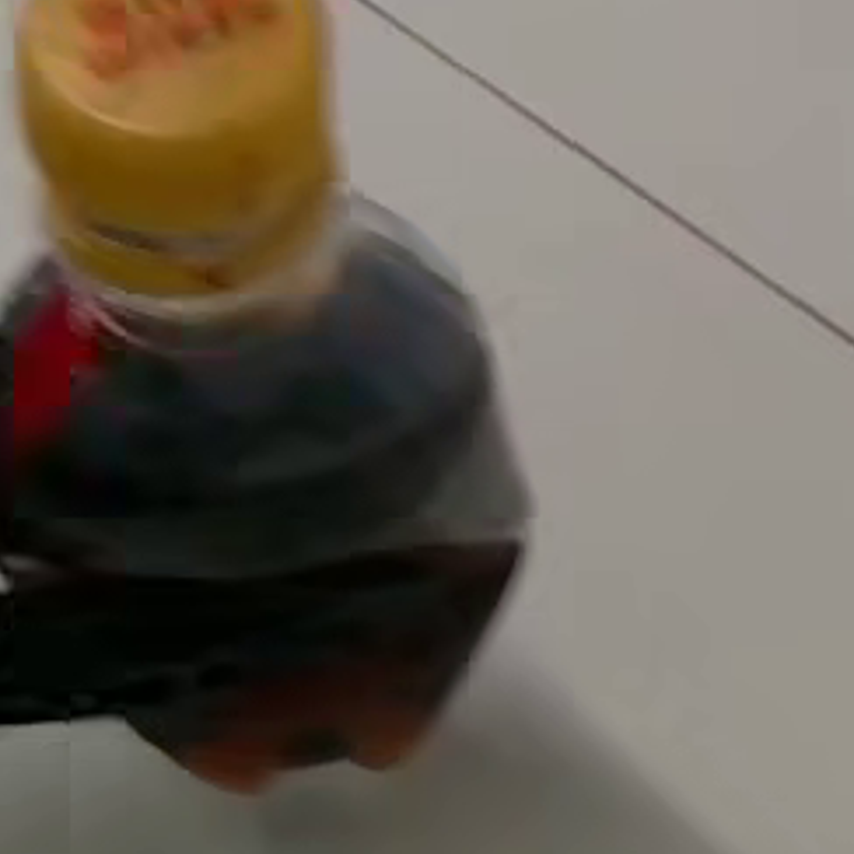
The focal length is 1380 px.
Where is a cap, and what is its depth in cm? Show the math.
Position in the image: (173, 96)
Edge pixels: (20, 111), (332, 101)
Span in the image = sqrt((332 - 20)**2 + (111 - 101)**2) = 312 px
Actual span ~ 2.7 cm
Distance = focal length * actual span / span in the image = 1380 * 2.7 / 312 = 11.9 cm
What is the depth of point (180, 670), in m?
0.163
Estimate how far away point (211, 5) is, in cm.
12.2
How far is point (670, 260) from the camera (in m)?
0.355
